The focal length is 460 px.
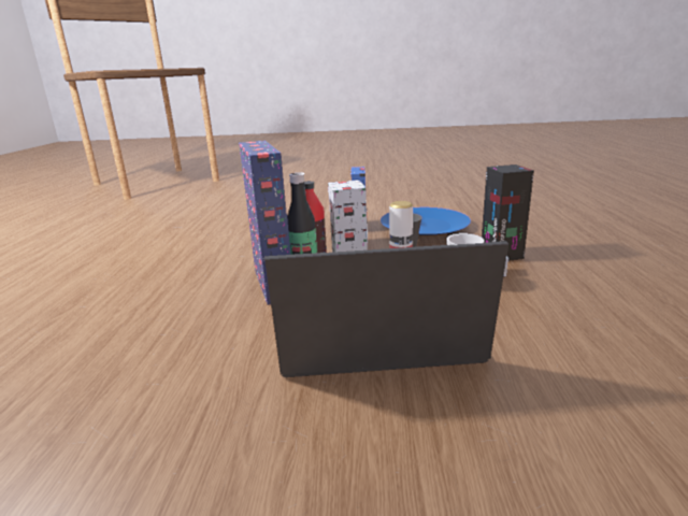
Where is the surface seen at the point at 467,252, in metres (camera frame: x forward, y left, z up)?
(0.597, -0.160, 0.008)

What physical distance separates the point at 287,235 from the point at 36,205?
4.509 ft

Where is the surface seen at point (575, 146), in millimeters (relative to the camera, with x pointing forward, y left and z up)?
(2432, -1230, 591)

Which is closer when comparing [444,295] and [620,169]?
[444,295]

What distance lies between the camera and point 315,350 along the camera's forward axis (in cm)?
65.9

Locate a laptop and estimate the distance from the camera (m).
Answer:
(385, 307), 0.631 m

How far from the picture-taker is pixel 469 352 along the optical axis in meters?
0.680

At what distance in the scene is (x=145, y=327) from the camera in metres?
0.839

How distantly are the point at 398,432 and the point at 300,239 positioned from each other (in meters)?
0.482

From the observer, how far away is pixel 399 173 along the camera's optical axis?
1.990 m

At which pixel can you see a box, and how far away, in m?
(507,206), 1.000 m

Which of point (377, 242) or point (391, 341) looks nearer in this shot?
point (391, 341)

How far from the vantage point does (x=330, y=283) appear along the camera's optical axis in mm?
606

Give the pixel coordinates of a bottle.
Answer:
[300,218]

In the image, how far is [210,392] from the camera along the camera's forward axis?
2.153 feet

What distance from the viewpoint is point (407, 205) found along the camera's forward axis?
1.030 metres

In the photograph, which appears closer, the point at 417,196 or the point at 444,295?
the point at 444,295

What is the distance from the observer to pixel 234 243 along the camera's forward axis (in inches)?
48.91

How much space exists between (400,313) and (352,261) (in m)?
0.109

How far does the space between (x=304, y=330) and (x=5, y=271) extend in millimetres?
916
